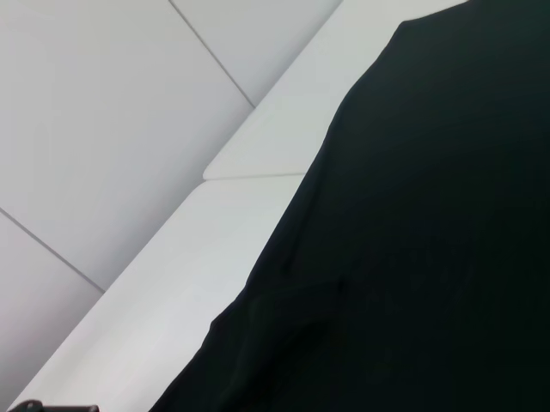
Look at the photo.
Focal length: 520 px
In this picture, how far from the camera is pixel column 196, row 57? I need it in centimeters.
~83.5 cm
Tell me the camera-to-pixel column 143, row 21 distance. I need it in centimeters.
~77.9 cm
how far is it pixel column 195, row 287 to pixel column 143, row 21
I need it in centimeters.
~43.7 cm
